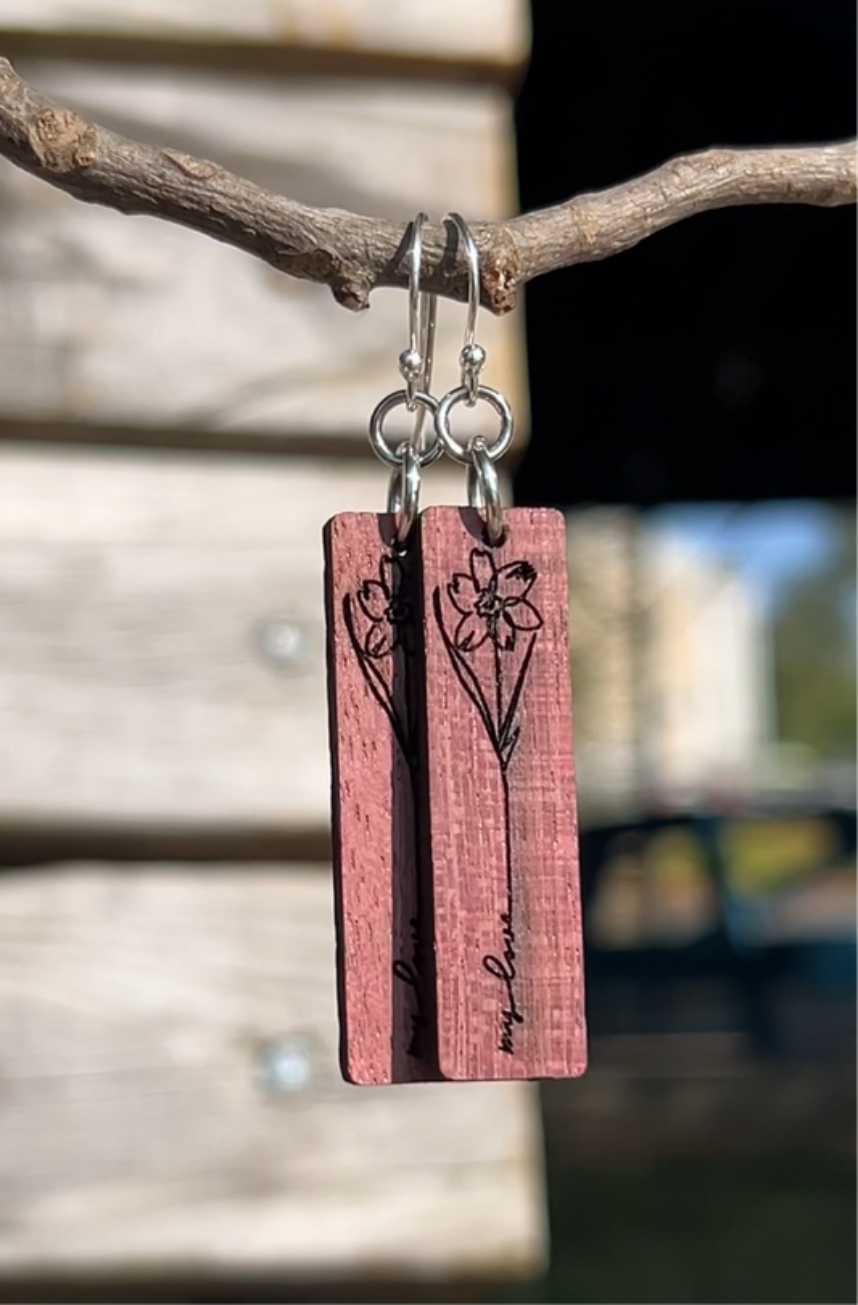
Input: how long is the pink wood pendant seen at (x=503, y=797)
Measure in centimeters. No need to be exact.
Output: It's 5 centimetres long.
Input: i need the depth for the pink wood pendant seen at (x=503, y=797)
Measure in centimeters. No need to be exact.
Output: Looks like 24 centimetres.
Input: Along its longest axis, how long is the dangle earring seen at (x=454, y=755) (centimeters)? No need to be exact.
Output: I make the dangle earring seen at (x=454, y=755) about 8 centimetres.
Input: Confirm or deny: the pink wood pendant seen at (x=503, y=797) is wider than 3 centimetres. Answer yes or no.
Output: No.
